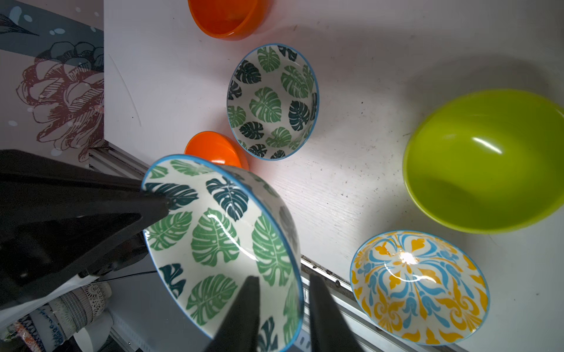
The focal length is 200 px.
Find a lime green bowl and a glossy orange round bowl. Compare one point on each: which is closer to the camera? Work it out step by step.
Lime green bowl: at (484, 155), depth ≈ 19.3 cm
Glossy orange round bowl: at (228, 20), depth ≈ 26.0 cm
Comparison: 19.3 < 26.0
Closer to the camera: lime green bowl
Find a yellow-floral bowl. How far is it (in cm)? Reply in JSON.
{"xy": [421, 292], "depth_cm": 24.0}
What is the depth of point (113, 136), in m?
0.447
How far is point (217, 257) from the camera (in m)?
0.156
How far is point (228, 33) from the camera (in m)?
0.226
